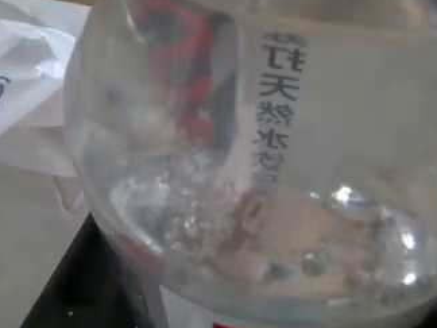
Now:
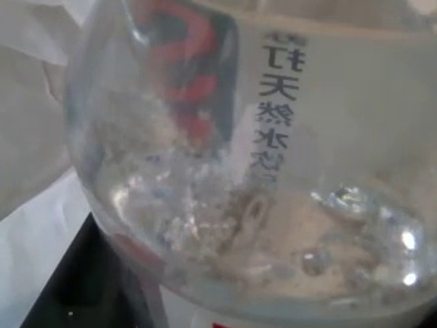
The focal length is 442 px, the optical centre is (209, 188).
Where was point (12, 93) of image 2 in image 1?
[28, 217]
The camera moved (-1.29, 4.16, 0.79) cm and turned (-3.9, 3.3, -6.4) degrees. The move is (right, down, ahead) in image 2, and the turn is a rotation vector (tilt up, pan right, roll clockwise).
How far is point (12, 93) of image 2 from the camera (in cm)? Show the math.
Same point in image 1: (28, 217)
Lens distortion: small
Corrected for the turn = (28, 217) rotated by (3.9, -3.3, 6.4) degrees = (-3, 165)
Shift in y = 165 - 93 = 72 px
Pixels from centre = 165 - 188 = -23 px
Depth = (focal length × move down - pixels from centre × move ahead) / shift = (442 × 4.16 - (-23) × 0.79) / 72 = (1838.72 - (-18.17)) / 72 = 1856.89 / 72 = 25.8 cm
